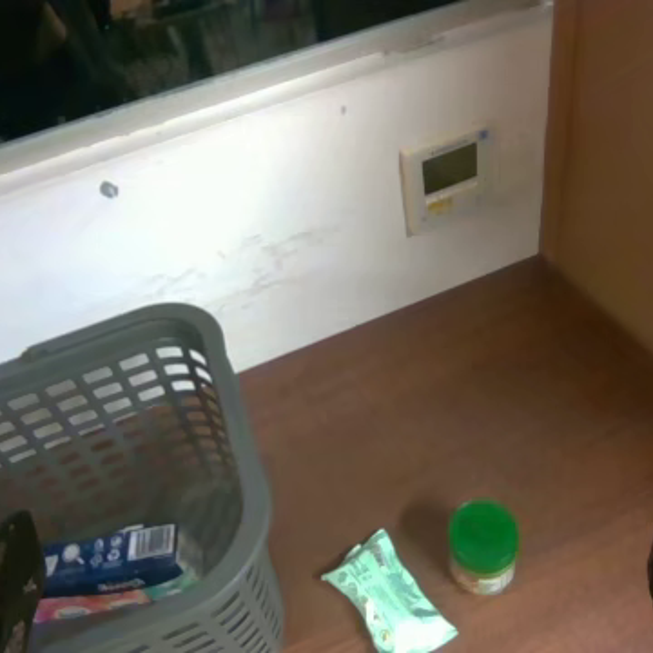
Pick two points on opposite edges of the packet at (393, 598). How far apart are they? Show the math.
Physical size ~ 6.7 cm
Opposite edges: (365, 619), (417, 582)
Apparent size = sqrt((417 - 365)**2 + (619 - 582)**2) = 64 px
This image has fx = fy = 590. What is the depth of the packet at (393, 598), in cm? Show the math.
Distance from the camera = focal length * physical size / apparent size = 590 * 6.7 / 64 = 61.8 cm
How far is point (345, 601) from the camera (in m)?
0.61
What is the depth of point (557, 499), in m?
0.66
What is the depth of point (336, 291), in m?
0.84
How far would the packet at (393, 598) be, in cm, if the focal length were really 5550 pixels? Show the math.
Distance from the camera = focal length * physical size / apparent size = 5550 * 6.7 / 64 = 581.0 cm
